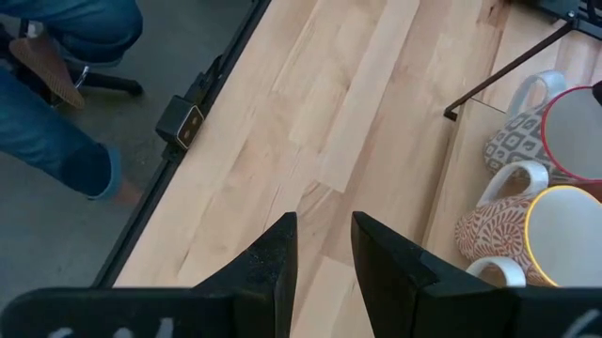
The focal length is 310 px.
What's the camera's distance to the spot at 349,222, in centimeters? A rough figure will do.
37cm
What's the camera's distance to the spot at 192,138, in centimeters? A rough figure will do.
35cm
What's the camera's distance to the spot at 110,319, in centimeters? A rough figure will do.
4cm
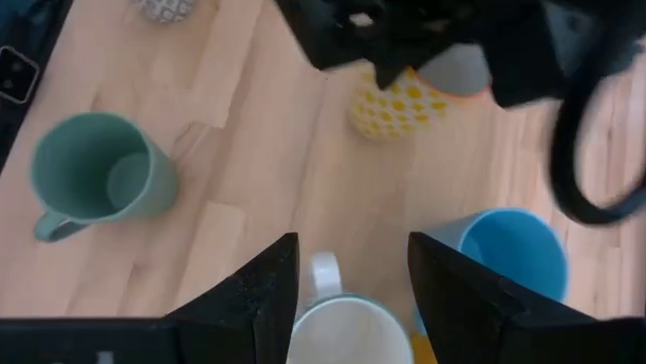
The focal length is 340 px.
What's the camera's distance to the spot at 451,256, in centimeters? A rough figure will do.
9cm
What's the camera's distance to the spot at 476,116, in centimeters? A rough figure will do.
36cm
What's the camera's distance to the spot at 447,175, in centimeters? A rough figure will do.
35cm
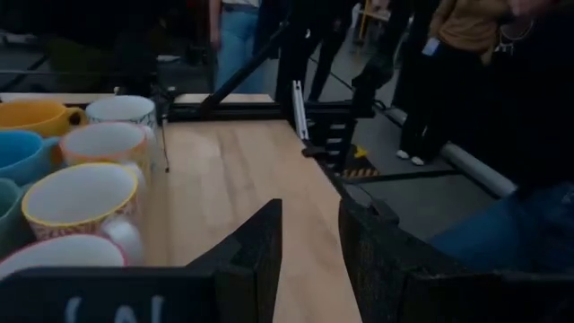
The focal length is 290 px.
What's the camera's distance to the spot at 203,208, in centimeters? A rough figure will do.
47cm
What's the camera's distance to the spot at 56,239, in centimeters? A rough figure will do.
21cm
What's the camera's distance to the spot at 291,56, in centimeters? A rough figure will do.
72cm
